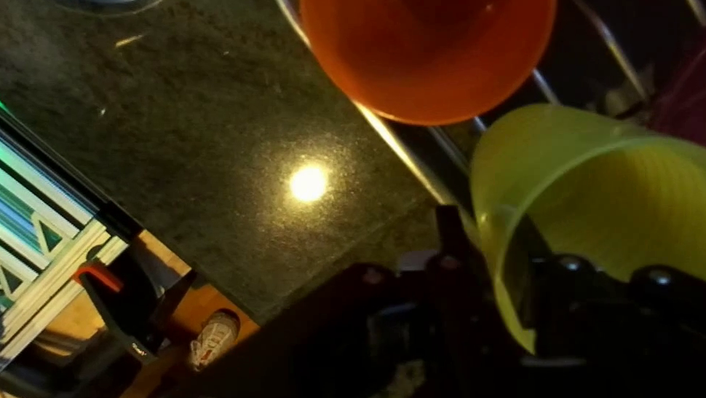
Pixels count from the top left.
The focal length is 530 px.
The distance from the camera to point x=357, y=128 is 32.9 cm.
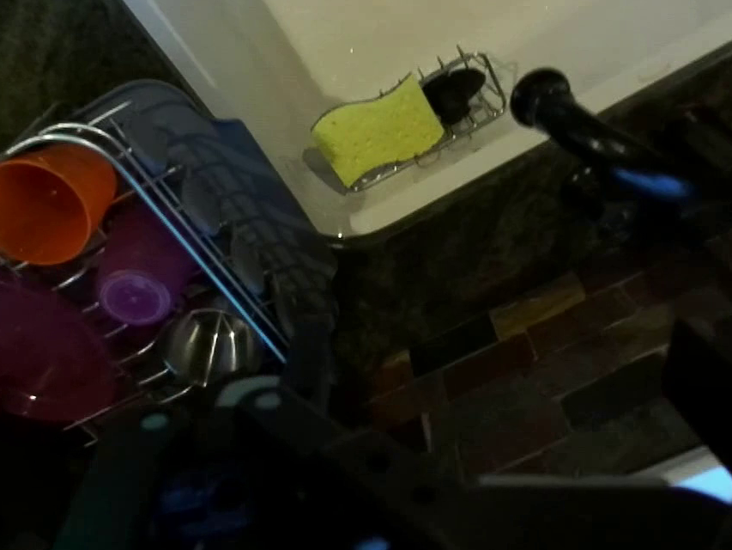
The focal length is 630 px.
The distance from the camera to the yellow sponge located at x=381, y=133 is 62.1 cm.
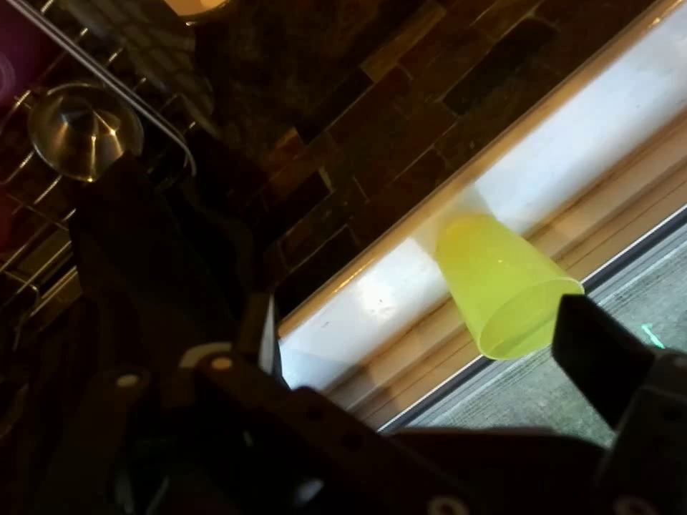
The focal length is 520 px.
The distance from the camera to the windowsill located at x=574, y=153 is 38.6 cm.
